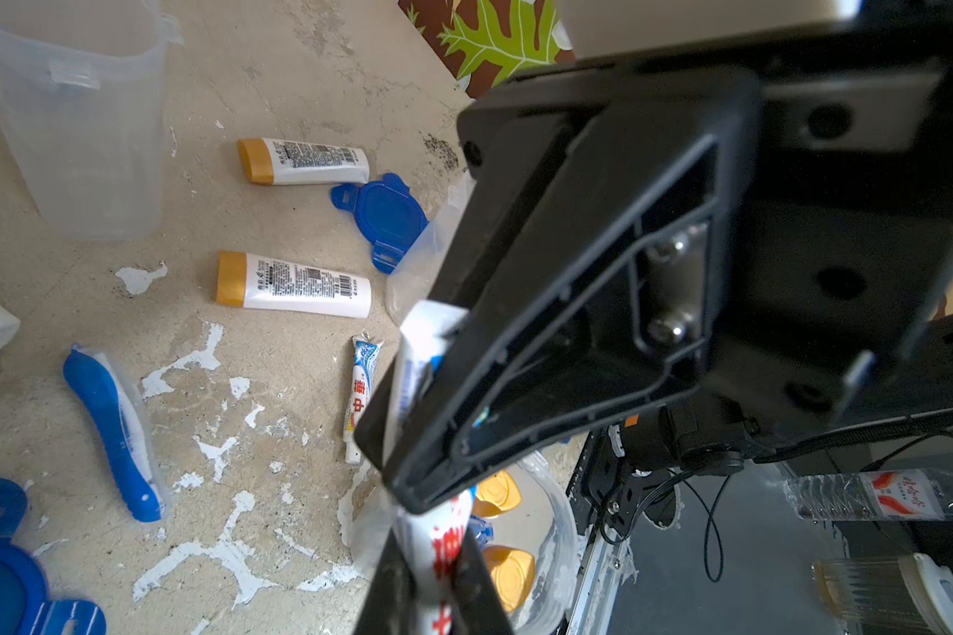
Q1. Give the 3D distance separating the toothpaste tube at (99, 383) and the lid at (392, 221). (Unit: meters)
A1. ~0.277 m

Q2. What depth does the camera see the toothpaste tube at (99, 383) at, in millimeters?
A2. ~219 mm

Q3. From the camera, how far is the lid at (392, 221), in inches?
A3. ~16.0 in

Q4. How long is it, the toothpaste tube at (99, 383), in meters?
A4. ~0.101 m

